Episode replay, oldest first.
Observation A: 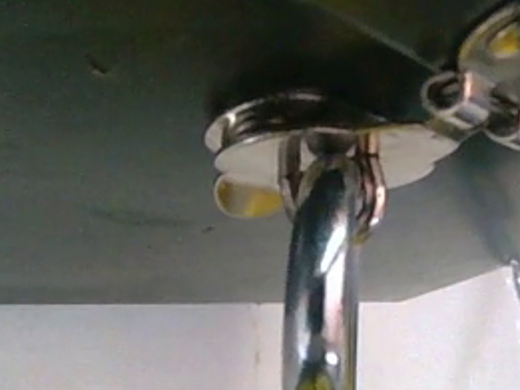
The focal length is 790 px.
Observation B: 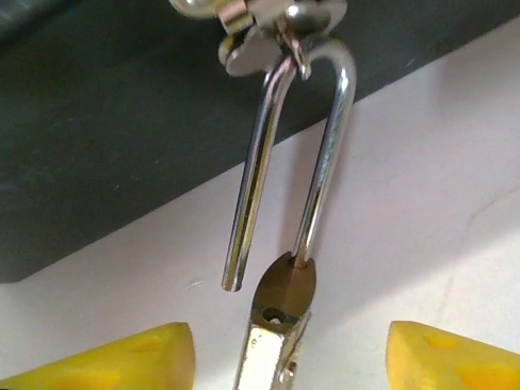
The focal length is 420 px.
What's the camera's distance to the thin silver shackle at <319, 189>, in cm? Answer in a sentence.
In camera coordinates, the thin silver shackle at <319, 189> has a depth of 10.7 cm.

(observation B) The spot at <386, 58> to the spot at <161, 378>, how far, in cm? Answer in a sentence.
A string stretched from the spot at <386, 58> to the spot at <161, 378> would measure 9.1 cm.

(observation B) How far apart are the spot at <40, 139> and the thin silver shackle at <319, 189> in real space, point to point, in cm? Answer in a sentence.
The 3D distance between the spot at <40, 139> and the thin silver shackle at <319, 189> comes to 6.3 cm.

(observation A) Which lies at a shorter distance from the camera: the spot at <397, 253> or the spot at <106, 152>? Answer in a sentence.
Out of the spot at <397, 253> and the spot at <106, 152>, closest to the camera is the spot at <106, 152>.

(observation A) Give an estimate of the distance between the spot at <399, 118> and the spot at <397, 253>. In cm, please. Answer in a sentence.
From the spot at <399, 118> to the spot at <397, 253> it is 8.6 cm.

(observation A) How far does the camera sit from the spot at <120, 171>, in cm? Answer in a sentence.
The photo places the spot at <120, 171> at a depth of 9.6 cm.

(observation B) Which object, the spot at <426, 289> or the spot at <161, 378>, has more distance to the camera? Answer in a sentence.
From the camera's viewpoint, the farther of the spot at <426, 289> and the spot at <161, 378> is the spot at <426, 289>.

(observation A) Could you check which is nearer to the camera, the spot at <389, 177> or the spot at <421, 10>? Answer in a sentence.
Of the spot at <389, 177> and the spot at <421, 10>, the shallower in depth is the spot at <421, 10>.

